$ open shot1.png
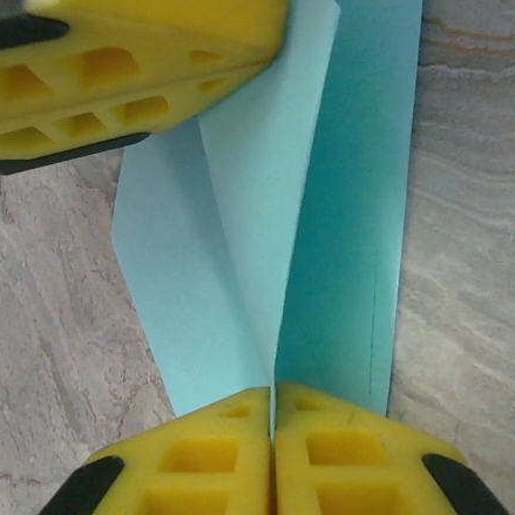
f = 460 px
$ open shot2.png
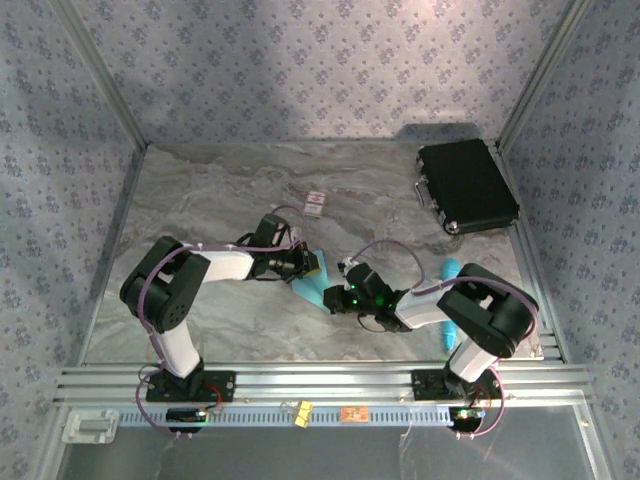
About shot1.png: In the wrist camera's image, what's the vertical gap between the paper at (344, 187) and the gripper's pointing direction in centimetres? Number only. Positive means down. -4.0
